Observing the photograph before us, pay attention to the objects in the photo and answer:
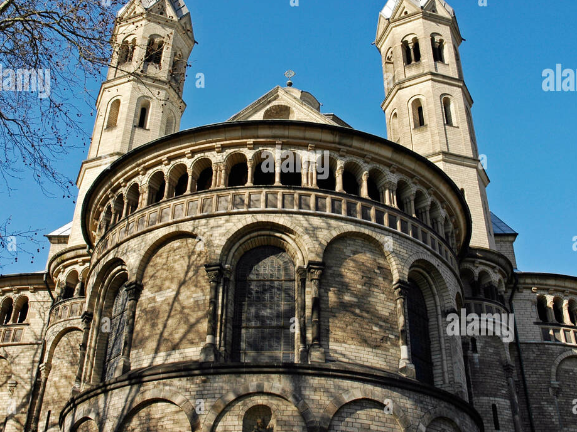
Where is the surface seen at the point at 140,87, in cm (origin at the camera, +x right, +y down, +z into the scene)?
(-746, -648, 3352)

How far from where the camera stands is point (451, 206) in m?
22.8

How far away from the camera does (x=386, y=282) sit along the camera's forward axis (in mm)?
18600

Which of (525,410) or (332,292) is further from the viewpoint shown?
(525,410)

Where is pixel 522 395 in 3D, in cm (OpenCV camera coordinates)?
(954, 735, 2749)

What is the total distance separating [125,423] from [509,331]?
1696 centimetres

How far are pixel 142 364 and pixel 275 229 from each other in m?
4.97

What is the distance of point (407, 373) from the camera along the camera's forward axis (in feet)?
56.2

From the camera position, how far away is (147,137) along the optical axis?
1264 inches

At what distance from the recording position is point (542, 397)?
27578mm

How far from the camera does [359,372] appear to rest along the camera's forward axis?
1621 cm

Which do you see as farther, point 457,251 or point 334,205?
point 457,251

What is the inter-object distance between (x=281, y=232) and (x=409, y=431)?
6.03 metres

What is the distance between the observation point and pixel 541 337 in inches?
1146

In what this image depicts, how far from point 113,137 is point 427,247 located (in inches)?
713

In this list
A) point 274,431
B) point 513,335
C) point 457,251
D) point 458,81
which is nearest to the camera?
point 274,431

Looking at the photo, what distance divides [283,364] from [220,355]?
164cm

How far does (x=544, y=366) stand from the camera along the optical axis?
93.1 feet

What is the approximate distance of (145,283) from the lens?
1887 centimetres

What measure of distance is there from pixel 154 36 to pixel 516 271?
70.6ft

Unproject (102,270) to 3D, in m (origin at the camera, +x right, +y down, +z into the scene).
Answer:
(-5.63, 1.65, 20.38)

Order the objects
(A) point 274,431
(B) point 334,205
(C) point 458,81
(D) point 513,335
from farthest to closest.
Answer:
(C) point 458,81
(D) point 513,335
(B) point 334,205
(A) point 274,431

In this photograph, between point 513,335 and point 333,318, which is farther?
point 513,335
